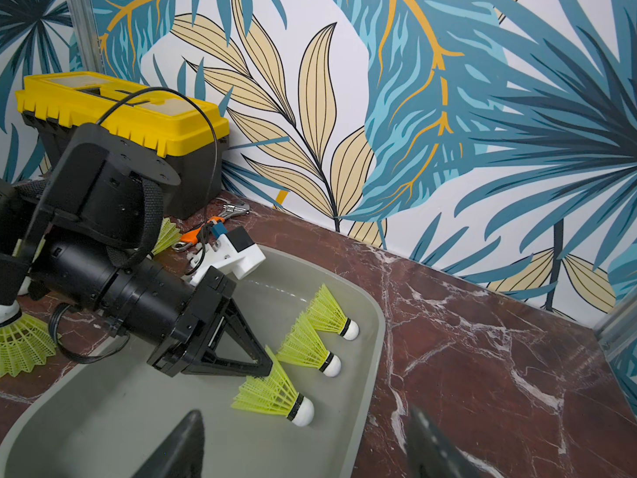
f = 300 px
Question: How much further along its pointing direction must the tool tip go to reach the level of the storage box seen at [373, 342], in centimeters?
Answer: 21.4 cm

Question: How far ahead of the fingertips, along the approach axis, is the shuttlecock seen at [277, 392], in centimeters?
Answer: 15.0 cm

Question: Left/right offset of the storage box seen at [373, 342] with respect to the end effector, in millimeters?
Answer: Right 82 mm

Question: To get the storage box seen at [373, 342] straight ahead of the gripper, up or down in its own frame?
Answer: Down

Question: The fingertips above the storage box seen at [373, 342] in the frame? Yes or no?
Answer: No

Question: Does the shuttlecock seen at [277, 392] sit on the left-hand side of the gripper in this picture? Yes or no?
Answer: Yes

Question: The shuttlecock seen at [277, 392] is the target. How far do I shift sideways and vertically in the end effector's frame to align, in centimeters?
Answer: Left 2.9 cm; down 16.3 cm

